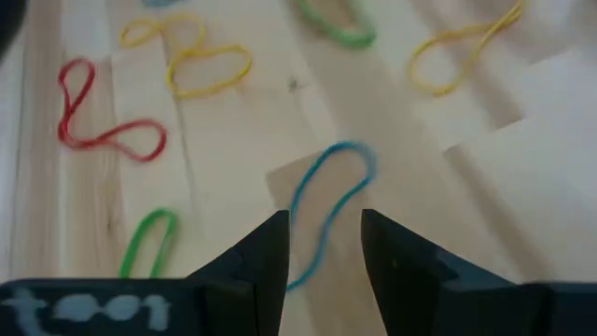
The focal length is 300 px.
the depth at the spot at 490,219? 13.2 cm
the depth at the spot at 140,238? 16.5 cm
the depth at the spot at 98,193? 18.4 cm
the depth at the spot at 65,83? 23.0 cm
the depth at the spot at 42,221? 18.4 cm
the depth at the spot at 400,273? 7.4 cm
Need depth of the spot at 162,177 from the camera. 17.7 cm
how far is it the spot at 400,273 to the spot at 140,238 14.6 cm
